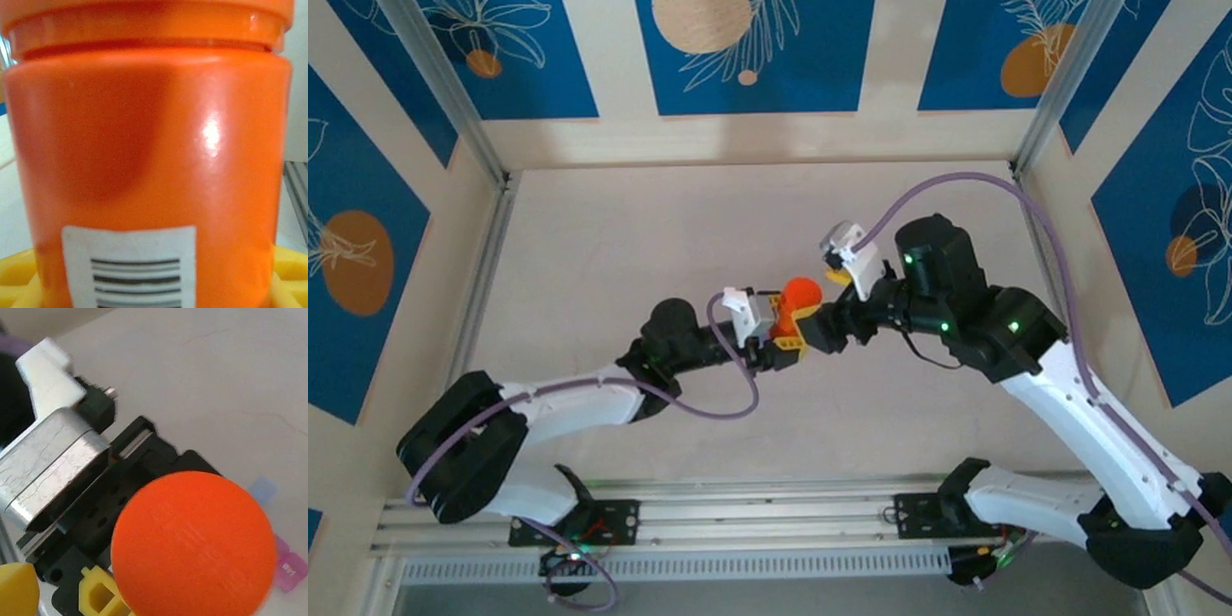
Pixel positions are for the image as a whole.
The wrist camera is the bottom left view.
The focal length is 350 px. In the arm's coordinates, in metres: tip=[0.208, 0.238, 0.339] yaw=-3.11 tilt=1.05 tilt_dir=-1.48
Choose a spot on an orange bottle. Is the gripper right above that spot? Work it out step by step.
Orange bottle: at (192, 554)
Where the gripper would land: (185, 584)
Gap right in the picture ≈ 0.002 m
Gap up in the picture ≈ 0.008 m
Picture right, in the arm's axes = (cos(yaw), sin(yaw)) = (cos(-3.11), sin(-3.11)) = (-1.000, -0.032)
Picture up, in the arm's axes = (-sin(yaw), cos(yaw)) = (0.032, -1.000)
Move = gap right × picture right + gap up × picture up = 0.002 × (-1.000, -0.032) + 0.008 × (0.032, -1.000) = (-0.002, -0.008) m
Target = tip + move = (0.208, 0.238) + (-0.002, -0.008) = (0.206, 0.230) m
Length of the move = √((-0.002)² + (-0.008)²) = 0.008 m
Lined up (within 0.02 m)? 0.008 < 0.02, so yes
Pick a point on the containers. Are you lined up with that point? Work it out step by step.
Containers: at (291, 565)
Where the gripper would land: (185, 584)
Gap right in the picture ≈ 0.092 m
Gap up in the picture ≈ 0.087 m
Picture right, in the arm's axes = (cos(yaw), sin(yaw)) = (cos(-3.11), sin(-3.11)) = (-1.000, -0.032)
Picture up, in the arm's axes = (-sin(yaw), cos(yaw)) = (0.032, -1.000)
Move = gap right × picture right + gap up × picture up = 0.092 × (-1.000, -0.032) + 0.087 × (0.032, -1.000) = (-0.089, -0.090) m
Target = tip + move = (0.208, 0.238) + (-0.089, -0.090) = (0.119, 0.148) m
Length of the move = √((-0.089)² + (-0.090)²) = 0.127 m
Lined up (within 0.02 m)? 0.127 ≥ 0.02, so no
